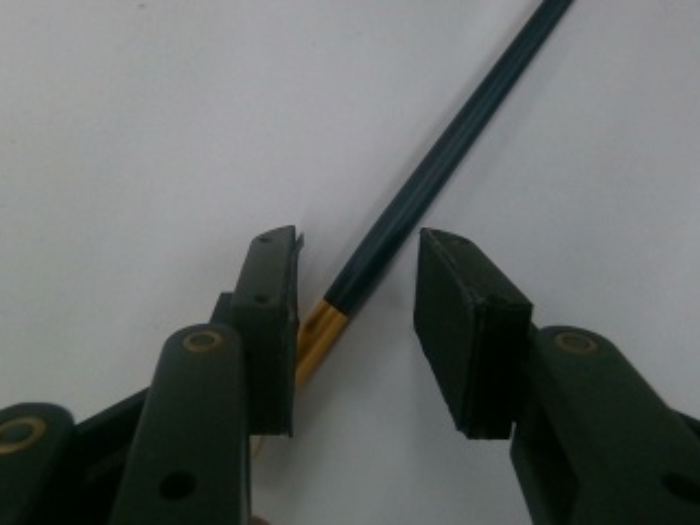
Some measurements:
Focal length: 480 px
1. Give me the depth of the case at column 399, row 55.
I don't see any case in this image.
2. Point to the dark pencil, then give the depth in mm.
column 438, row 165, 115mm
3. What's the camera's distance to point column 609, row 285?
119mm
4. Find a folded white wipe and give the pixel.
I can't find the folded white wipe in this picture.
